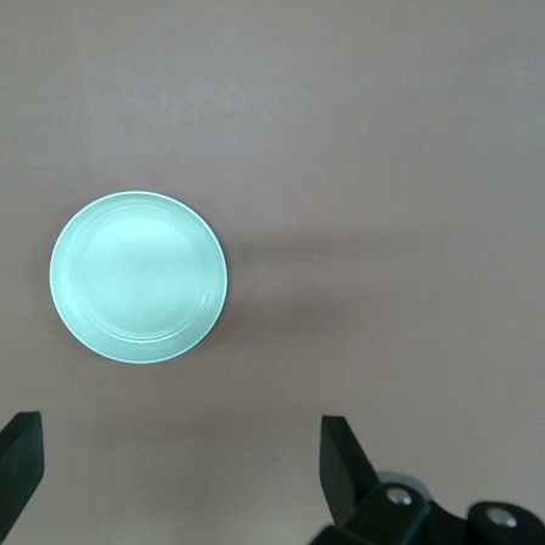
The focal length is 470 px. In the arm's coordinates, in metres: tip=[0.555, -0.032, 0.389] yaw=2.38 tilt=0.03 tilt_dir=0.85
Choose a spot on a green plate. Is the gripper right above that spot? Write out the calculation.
Green plate: pixel (138, 276)
Spot straight below the gripper: (203, 255)
Error right in the image ≈ -0.076 m
Error up in the image ≈ -0.024 m
Image right, in the arm's axes = (cos(yaw), sin(yaw)) = (cos(2.38), sin(2.38)) = (-0.724, 0.690)
Image up, in the arm's axes = (-sin(yaw), cos(yaw)) = (-0.690, -0.724)
Move = error right × image right + error up × image up = -0.076 × (-0.724, 0.690) + (-0.024) × (-0.690, -0.724) = (0.072, -0.035) m
New position = tip + move = (0.555, -0.032) + (0.072, -0.035) = (0.627, -0.067) m
Length of the move = √(0.072² + (-0.035)²) = 0.080 m
Lined up (within 0.02 m)? 0.080 ≥ 0.02, so no
